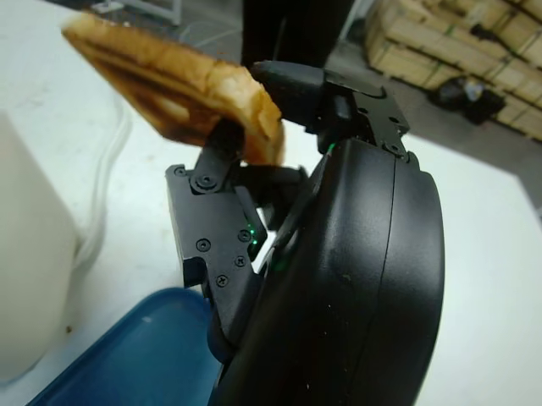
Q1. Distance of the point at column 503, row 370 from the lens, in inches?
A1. In this image, the depth of the point at column 503, row 370 is roughly 9.5 in.

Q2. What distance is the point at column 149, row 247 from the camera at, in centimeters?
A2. The distance between the lens and the point at column 149, row 247 is 21.5 cm.

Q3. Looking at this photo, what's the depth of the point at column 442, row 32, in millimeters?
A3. Measured from the camera, the point at column 442, row 32 is 2185 mm away.

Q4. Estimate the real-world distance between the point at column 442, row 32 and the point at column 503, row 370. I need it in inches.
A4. The real-world distance between the point at column 442, row 32 and the point at column 503, row 370 is approximately 112.5 in.

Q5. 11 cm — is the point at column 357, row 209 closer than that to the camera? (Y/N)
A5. Y.

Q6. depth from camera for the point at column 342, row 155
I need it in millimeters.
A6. The point at column 342, row 155 sits 73 mm from the camera.

